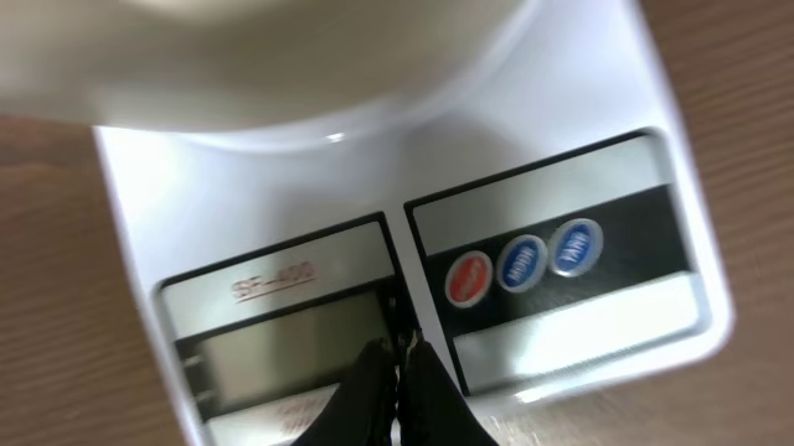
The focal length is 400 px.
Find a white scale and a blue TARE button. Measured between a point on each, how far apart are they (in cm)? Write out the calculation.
White scale: pixel (343, 231), depth ≈ 10.7 cm
Blue TARE button: pixel (522, 258), depth ≈ 10.4 cm
Offset in the image plane ≈ 4.7 cm
Depth offset = 10.7 - 10.4 = 0.3 cm
Distance = sqrt(offset in the image plane^2 + depth offset^2) = sqrt(4.7^2 + 0.3^2) = 4.7 cm
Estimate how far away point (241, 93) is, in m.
0.105
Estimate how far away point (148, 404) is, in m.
0.130
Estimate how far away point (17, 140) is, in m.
0.141
